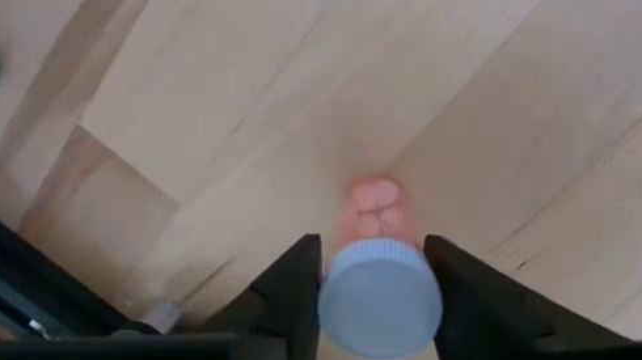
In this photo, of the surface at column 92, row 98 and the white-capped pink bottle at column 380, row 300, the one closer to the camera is the white-capped pink bottle at column 380, row 300.
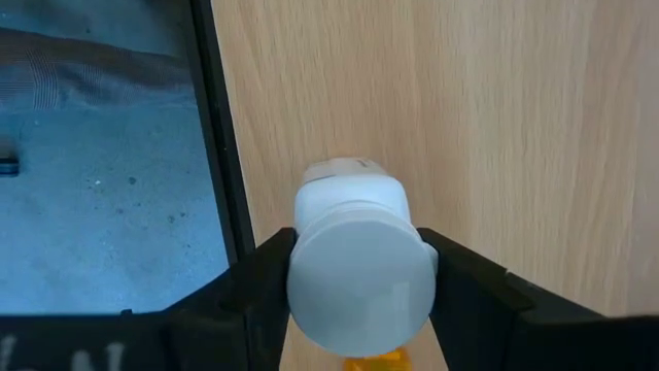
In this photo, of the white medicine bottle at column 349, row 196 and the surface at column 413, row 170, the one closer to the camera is the white medicine bottle at column 349, row 196.
